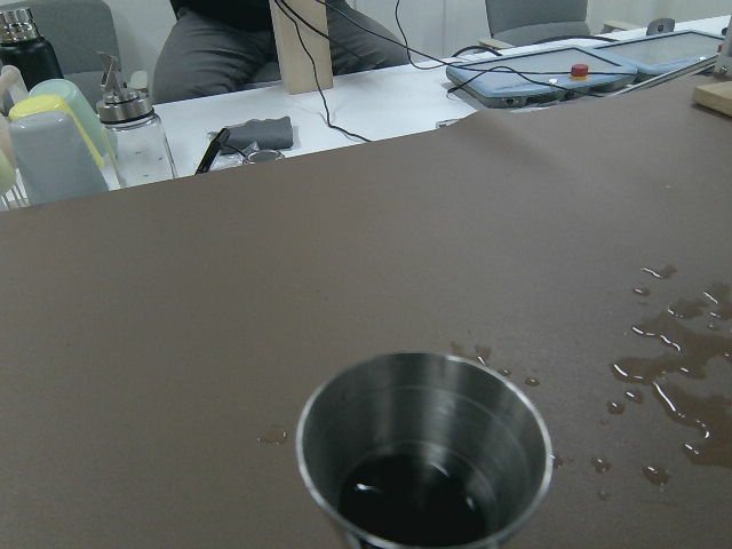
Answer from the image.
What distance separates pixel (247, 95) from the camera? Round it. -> 110 cm
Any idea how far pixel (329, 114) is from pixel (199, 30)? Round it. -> 52 cm
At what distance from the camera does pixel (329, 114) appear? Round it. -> 96 cm
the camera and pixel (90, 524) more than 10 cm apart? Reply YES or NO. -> YES
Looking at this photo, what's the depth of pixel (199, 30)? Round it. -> 125 cm
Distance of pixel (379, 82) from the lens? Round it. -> 111 cm
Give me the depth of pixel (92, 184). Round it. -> 53 cm
